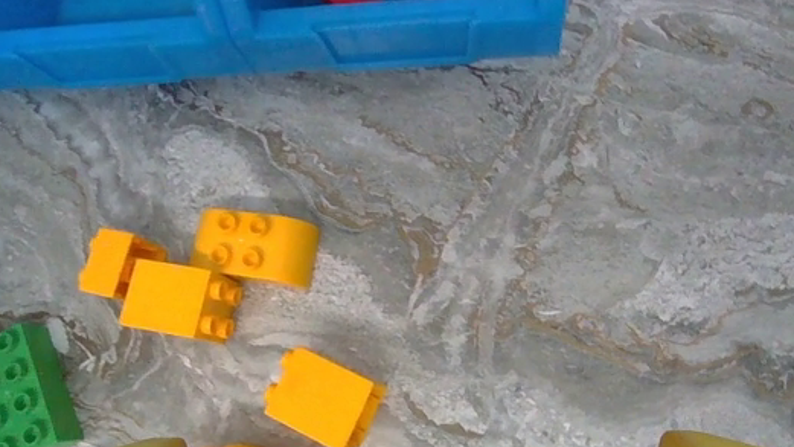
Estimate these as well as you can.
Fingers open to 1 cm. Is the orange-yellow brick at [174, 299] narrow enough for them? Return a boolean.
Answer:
False
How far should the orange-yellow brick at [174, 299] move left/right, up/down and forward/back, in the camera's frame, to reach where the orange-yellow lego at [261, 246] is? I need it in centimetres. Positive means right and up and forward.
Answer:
3.6, 2.4, 1.5
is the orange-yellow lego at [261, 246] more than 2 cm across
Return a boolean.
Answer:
True
